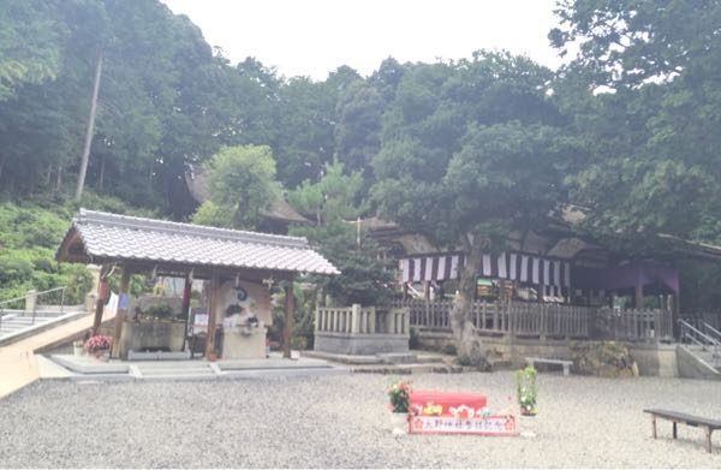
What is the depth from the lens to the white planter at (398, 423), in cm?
671.9
